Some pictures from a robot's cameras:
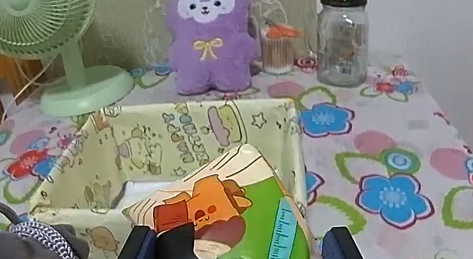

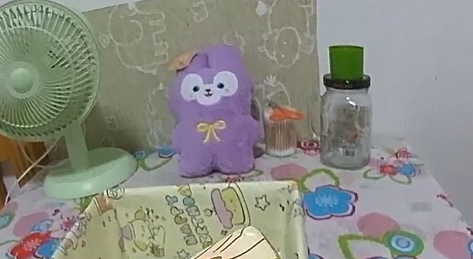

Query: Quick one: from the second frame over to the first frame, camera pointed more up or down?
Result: down
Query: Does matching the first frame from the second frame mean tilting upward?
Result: no
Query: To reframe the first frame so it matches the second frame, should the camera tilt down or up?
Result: up
